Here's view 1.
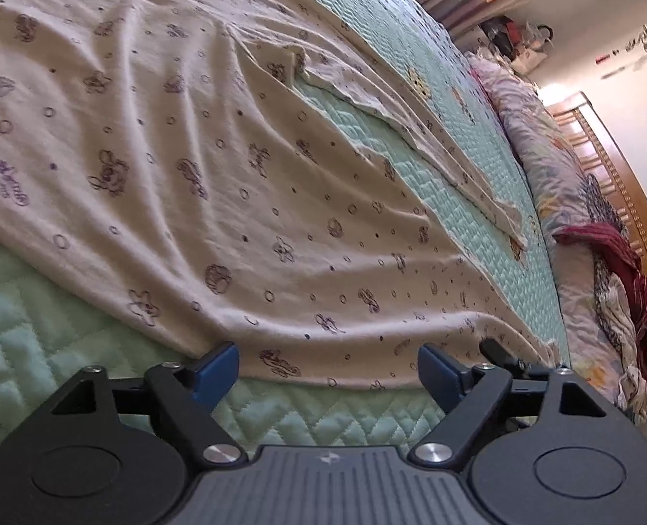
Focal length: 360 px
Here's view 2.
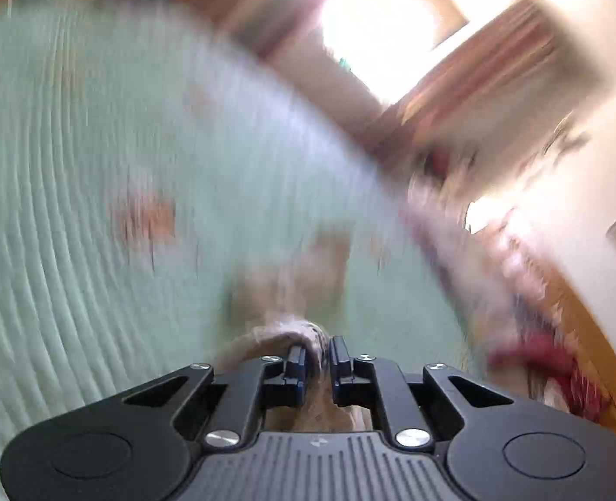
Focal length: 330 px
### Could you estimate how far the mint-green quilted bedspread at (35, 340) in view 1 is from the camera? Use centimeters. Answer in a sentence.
The mint-green quilted bedspread at (35, 340) in view 1 sits about 9.7 centimetres away.

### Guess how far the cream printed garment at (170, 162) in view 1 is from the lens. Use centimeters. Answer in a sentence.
I'd estimate 16.0 centimetres.

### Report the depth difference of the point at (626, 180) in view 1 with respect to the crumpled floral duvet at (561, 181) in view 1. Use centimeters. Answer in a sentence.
The point at (626, 180) in view 1 is 25.2 centimetres farther back.

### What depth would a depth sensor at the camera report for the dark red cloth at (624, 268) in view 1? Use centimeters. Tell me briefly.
About 84.5 centimetres from the camera.

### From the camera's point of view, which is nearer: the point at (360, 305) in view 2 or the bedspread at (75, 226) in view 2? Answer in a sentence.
The bedspread at (75, 226) in view 2 is closer to the camera.

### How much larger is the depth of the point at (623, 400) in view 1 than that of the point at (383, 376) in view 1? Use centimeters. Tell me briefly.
Around 41.8 centimetres deeper.

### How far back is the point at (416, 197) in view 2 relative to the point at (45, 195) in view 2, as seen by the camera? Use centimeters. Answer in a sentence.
The gap is 150.7 centimetres.

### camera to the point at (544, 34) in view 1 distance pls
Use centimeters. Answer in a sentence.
That's 189.5 centimetres.

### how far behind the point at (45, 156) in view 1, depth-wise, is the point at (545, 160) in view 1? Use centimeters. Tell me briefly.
Close to 95.4 centimetres.

